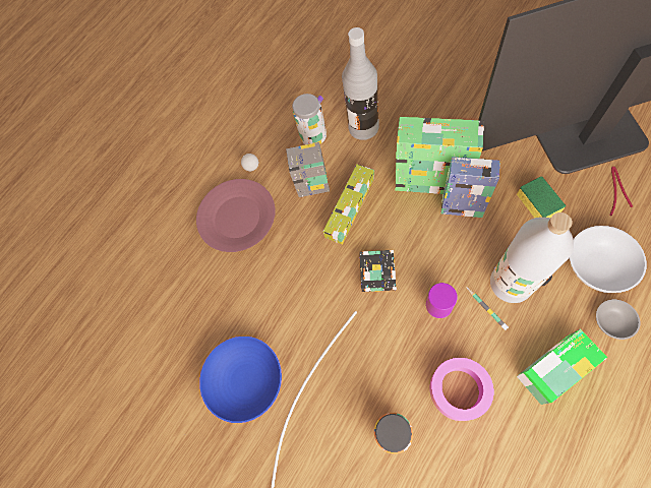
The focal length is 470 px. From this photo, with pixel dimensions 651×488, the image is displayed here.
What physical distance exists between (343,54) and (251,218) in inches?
20.85

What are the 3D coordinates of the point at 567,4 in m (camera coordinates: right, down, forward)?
(0.360, -0.357, 0.704)

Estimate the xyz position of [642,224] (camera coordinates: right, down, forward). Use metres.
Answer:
(0.676, -0.042, 1.008)

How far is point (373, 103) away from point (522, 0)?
0.584 meters

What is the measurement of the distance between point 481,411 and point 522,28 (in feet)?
2.143

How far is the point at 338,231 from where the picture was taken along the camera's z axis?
1.047 m

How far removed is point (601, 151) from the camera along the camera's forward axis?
1.071 meters

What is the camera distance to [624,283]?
0.949 meters

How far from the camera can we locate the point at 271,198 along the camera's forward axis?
44.15 inches

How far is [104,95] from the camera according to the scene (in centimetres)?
133.5

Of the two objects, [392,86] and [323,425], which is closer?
[323,425]

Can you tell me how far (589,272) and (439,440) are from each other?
1.517ft

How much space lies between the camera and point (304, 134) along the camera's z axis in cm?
113.7

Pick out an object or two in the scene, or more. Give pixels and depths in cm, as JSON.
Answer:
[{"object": "bottle", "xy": [532, 257], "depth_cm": 76.8}, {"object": "plate", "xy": [235, 215], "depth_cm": 113.4}, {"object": "box", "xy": [349, 203], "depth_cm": 106.9}]

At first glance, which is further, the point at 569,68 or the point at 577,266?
the point at 577,266

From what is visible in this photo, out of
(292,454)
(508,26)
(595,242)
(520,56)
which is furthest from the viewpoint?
(595,242)

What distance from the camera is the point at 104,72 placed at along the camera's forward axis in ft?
4.485

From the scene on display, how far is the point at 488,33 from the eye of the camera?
1249 mm
